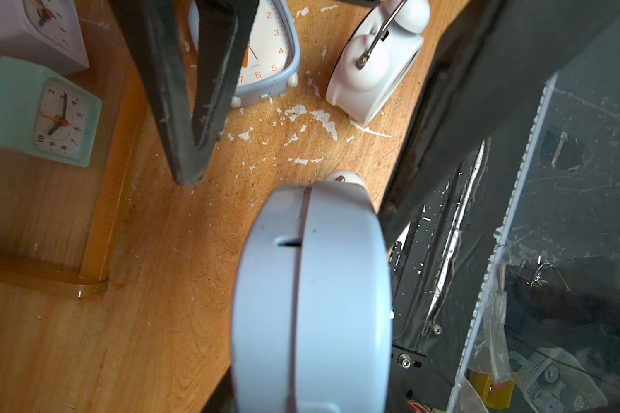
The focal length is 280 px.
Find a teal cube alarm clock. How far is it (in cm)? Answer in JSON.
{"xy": [42, 112], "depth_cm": 19.7}
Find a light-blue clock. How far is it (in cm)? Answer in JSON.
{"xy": [271, 64], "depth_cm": 26.1}
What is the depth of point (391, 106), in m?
0.302
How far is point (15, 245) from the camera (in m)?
0.260
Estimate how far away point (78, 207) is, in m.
0.265
